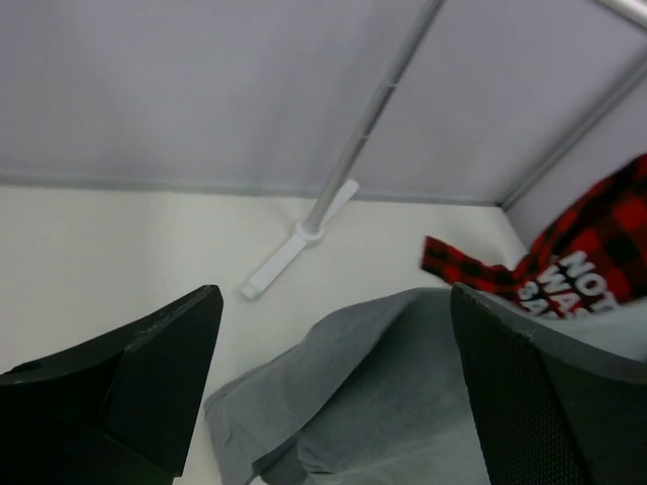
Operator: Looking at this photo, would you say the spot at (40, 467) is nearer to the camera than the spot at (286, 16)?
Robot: yes
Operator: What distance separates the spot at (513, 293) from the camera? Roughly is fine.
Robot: 75 cm from the camera.
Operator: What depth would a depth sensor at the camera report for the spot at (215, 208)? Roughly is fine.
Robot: 73 cm, roughly.
